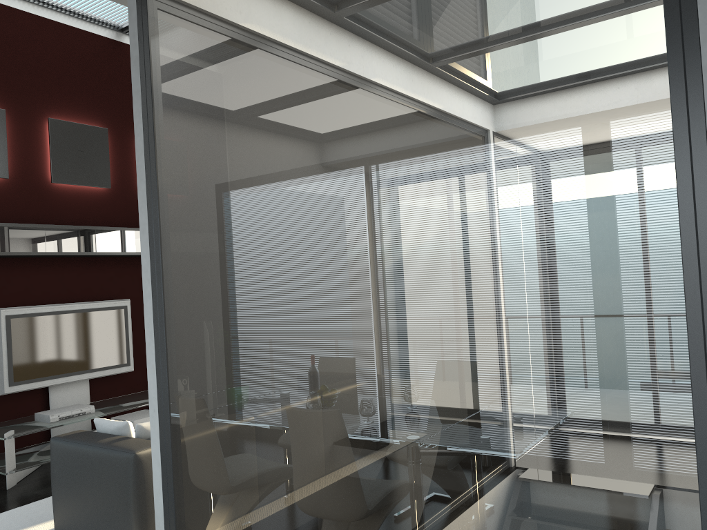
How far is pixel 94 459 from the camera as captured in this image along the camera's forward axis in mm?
3678

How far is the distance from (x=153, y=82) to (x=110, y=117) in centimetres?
533

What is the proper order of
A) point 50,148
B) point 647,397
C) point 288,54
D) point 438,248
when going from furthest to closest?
point 50,148, point 288,54, point 438,248, point 647,397

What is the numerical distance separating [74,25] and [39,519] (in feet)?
16.6

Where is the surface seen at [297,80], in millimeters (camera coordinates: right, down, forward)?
(-163, -542, 1796)

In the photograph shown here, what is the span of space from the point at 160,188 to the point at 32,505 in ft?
12.0

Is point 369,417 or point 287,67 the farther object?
point 287,67

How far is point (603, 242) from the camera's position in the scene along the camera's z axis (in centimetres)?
132

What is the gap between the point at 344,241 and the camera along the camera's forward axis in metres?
1.71

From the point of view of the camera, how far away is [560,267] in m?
1.37

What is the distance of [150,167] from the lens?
2.19m

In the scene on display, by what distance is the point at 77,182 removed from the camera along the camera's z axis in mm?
6543

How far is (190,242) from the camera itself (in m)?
2.08

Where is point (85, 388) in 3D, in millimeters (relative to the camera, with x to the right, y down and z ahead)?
(-2825, 1298, 6450)

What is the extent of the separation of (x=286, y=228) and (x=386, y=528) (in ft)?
2.91

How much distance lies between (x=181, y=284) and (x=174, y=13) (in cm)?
93

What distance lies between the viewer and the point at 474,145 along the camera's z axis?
4.86 ft

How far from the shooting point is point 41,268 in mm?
6215

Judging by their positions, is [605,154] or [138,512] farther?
[138,512]

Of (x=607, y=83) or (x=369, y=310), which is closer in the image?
(x=607, y=83)

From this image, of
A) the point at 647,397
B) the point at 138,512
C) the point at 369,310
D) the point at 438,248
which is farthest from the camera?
the point at 138,512

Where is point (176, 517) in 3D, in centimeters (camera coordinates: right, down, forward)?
(-62, 89, 214)

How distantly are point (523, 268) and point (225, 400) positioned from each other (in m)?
1.08
